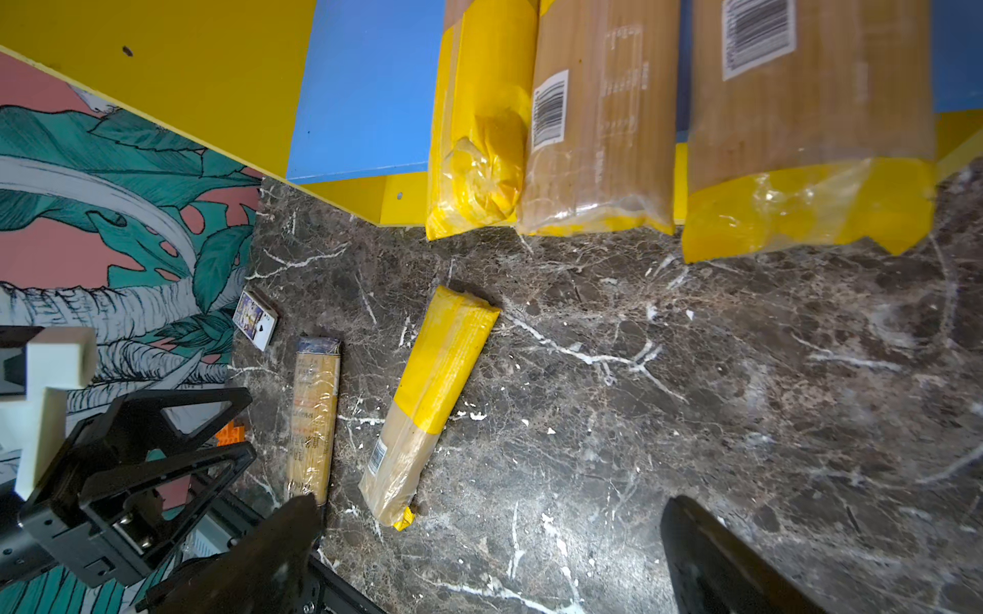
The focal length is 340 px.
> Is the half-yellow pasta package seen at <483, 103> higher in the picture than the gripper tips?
Yes.
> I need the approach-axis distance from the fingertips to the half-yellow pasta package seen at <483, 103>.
That'd be 6.9 inches.
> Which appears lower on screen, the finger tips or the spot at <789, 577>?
The spot at <789, 577> is lower in the image.
